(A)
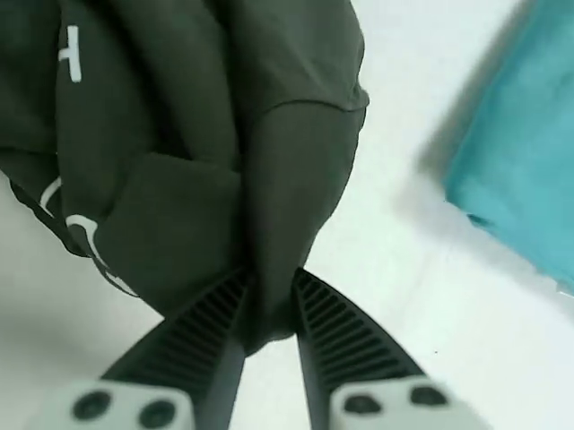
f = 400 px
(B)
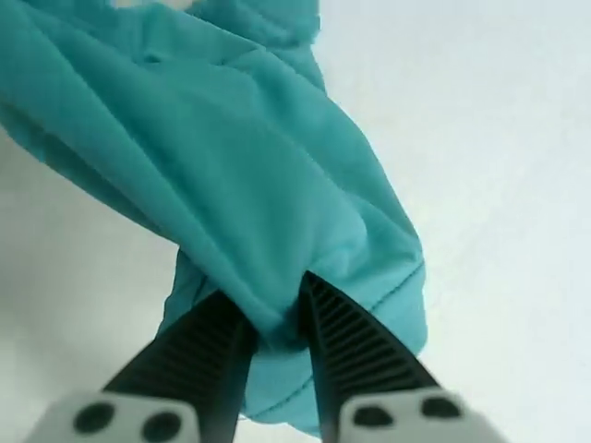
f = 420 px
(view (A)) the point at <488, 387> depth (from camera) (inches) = 9.3
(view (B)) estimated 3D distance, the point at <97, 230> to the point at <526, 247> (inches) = 10.5
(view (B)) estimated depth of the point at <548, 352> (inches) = 11.5
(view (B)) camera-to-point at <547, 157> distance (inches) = 10.3
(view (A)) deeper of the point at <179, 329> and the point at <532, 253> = point at <532, 253>
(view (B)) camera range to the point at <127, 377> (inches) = 3.4
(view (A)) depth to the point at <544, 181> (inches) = 7.3
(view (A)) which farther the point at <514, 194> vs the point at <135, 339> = point at <135, 339>
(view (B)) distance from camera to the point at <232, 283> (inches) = 4.8
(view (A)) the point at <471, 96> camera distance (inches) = 7.9
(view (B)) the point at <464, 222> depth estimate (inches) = 10.4
